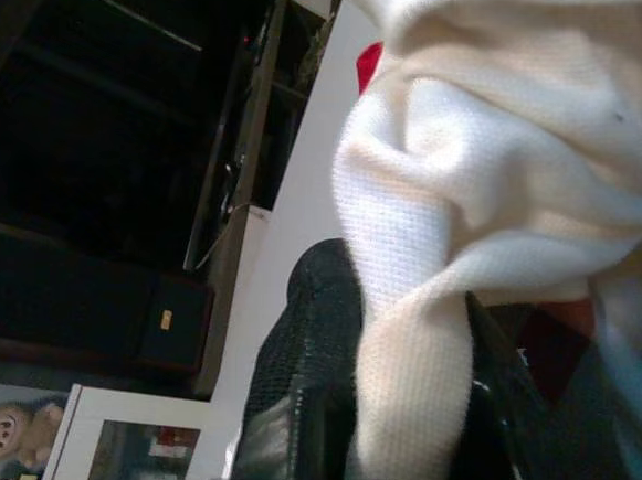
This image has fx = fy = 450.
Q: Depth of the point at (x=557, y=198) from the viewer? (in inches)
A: 2.6 inches.
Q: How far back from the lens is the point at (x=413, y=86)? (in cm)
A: 6.9 centimetres.
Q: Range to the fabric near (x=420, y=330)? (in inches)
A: 2.2 inches.
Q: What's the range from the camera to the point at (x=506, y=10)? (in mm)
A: 63 millimetres.
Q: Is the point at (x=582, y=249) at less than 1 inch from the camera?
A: No.
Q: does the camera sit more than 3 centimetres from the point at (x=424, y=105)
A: Yes.
